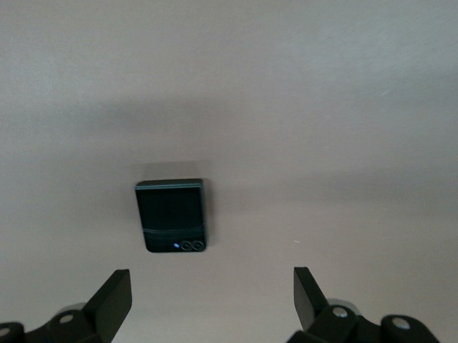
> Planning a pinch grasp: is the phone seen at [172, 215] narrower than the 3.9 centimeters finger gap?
No
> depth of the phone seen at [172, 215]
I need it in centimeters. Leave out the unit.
29.8
